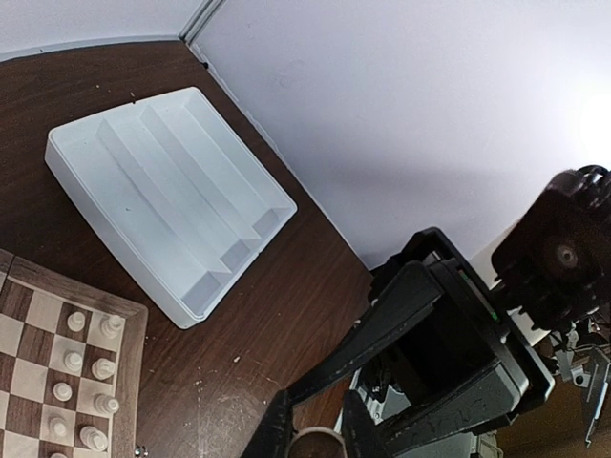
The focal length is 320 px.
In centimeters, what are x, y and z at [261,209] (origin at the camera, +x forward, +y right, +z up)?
(50.8, -8.5, 4.7)

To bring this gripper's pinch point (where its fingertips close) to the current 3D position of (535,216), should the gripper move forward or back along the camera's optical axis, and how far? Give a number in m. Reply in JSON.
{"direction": "back", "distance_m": 0.018}

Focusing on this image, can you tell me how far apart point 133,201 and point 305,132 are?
40.6 centimetres

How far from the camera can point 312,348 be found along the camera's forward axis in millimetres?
455

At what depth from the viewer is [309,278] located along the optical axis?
0.524 metres

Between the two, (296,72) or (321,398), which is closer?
(321,398)

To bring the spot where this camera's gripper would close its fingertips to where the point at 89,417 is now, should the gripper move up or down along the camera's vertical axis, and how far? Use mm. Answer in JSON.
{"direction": "down", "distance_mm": 95}

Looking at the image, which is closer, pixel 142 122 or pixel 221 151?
pixel 142 122

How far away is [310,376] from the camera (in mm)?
106

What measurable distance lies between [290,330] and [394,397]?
26.2cm

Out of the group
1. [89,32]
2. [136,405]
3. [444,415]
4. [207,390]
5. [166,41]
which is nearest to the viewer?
[444,415]

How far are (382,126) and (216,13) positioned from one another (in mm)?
450

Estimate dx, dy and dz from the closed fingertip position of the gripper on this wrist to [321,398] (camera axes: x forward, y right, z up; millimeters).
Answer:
(327, 9, -175)

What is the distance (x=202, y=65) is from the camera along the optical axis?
57.6 cm

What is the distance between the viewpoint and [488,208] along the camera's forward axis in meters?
0.584

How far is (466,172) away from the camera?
566 mm

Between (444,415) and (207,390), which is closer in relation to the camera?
(444,415)

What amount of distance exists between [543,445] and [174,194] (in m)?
2.904

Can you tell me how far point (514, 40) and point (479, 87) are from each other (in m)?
0.114

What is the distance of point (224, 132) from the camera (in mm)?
482

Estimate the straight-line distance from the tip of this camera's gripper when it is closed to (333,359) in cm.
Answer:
2.0

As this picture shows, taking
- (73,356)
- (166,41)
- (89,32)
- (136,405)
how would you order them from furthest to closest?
(166,41)
(89,32)
(136,405)
(73,356)

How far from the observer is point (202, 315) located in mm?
310

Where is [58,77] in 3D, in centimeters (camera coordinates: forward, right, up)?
(31.4, -36.0, 22.6)

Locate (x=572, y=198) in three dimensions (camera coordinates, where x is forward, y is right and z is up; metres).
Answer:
(0.060, 0.062, 0.010)

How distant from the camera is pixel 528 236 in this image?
0.079 meters

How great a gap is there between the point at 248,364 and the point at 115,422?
18.2 centimetres
